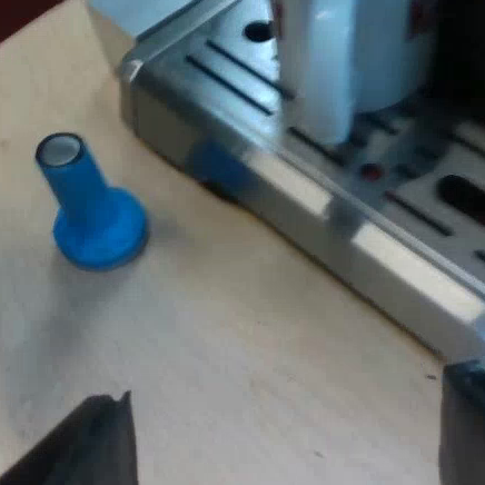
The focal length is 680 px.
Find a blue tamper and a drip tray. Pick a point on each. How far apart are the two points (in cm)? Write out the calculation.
Blue tamper: pixel (88, 206), depth: about 34.2 cm
Drip tray: pixel (405, 278), depth: about 29.1 cm
Offset in the image plane: about 15.3 cm
Depth offset = 34.2 - 29.1 = 5.1 cm
Straight-line distance = sqrt(offset in the image plane^2 + depth offset^2) = sqrt(15.3^2 + 5.1^2) = 16.1 cm
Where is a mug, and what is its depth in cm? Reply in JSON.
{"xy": [344, 56], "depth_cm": 26.0}
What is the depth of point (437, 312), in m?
0.285
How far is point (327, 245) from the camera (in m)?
0.321
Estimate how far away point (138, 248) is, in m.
0.369
